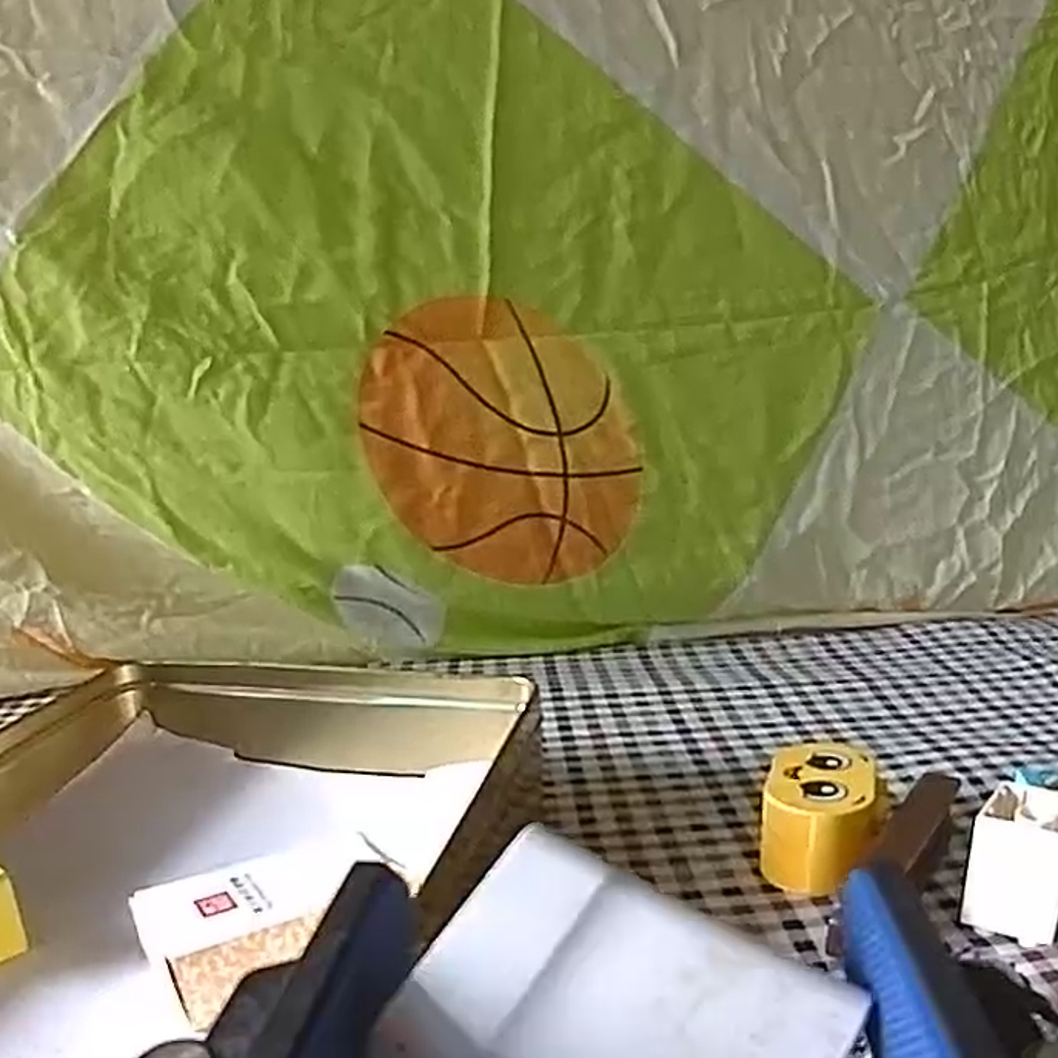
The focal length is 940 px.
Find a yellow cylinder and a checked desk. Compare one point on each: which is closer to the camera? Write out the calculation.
Yellow cylinder: at (818, 818), depth ≈ 29.4 cm
Checked desk: at (961, 669), depth ≈ 51.3 cm
Compare the depths: 29.4 < 51.3
Closer: yellow cylinder
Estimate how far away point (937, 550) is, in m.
0.579
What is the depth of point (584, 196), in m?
0.464
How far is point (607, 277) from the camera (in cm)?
47.9
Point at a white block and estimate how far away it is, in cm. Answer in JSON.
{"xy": [638, 1038], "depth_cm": 9.2}
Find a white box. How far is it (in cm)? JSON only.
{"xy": [1023, 861], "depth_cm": 25.5}
